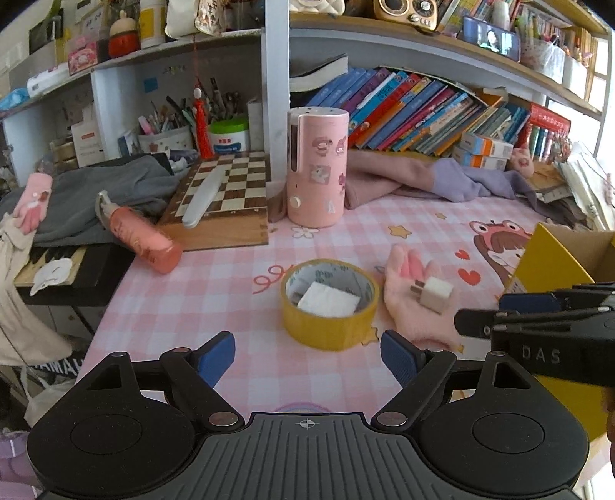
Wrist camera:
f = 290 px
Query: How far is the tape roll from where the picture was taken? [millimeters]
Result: about 237 millimeters
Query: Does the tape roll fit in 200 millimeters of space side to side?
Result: yes
